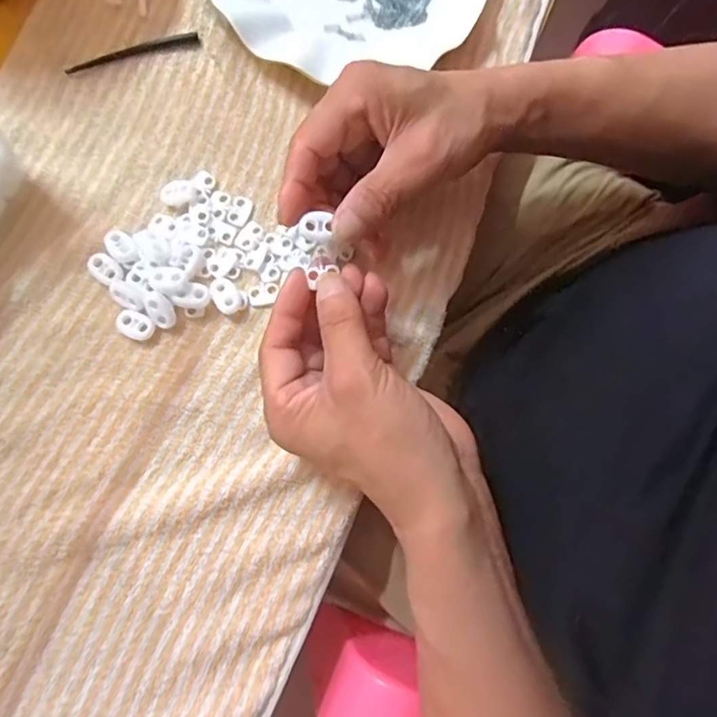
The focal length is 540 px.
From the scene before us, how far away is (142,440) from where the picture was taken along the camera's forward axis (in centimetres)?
30.2

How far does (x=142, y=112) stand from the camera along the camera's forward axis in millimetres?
328

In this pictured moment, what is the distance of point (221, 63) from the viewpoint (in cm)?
33.3

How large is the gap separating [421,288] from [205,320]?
0.434 ft

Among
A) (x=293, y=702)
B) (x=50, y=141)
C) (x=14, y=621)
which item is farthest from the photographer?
(x=293, y=702)

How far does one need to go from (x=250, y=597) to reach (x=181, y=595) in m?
0.037

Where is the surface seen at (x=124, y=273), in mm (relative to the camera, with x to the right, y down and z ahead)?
(-137, -50, 306)

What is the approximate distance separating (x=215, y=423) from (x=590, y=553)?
0.668ft

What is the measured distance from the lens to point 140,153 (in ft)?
1.060

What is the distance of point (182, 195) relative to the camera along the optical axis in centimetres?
31.6

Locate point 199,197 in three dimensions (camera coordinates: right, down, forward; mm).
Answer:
(-98, -99, 320)

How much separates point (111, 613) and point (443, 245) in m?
0.284

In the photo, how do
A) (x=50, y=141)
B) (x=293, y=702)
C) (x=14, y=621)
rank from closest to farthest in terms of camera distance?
(x=14, y=621) < (x=50, y=141) < (x=293, y=702)

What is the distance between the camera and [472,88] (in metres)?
0.266

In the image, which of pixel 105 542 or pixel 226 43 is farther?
pixel 226 43

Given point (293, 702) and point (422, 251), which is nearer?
point (422, 251)

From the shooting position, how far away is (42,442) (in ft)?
0.970

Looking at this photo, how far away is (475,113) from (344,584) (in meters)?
0.290

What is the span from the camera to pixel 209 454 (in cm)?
30.6

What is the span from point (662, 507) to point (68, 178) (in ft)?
1.198

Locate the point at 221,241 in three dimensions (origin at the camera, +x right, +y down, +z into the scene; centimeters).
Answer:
(-8.4, -7.2, 32.1)

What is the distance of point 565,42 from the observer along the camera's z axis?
1.150 m
